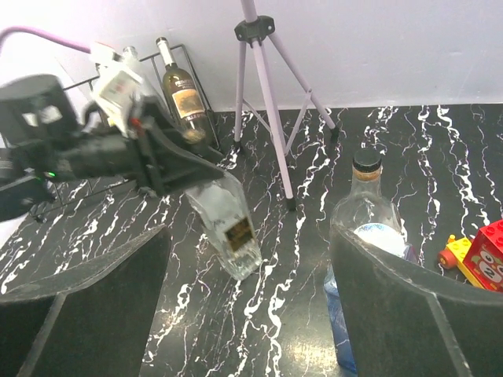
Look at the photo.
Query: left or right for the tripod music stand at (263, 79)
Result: right
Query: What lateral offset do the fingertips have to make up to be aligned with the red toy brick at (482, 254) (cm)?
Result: right by 30
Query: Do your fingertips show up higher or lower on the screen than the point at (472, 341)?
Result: Higher
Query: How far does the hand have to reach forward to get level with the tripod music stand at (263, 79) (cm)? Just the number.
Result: 37
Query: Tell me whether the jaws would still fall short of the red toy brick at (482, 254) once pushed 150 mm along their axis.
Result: No
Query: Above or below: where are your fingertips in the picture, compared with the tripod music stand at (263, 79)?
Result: Below
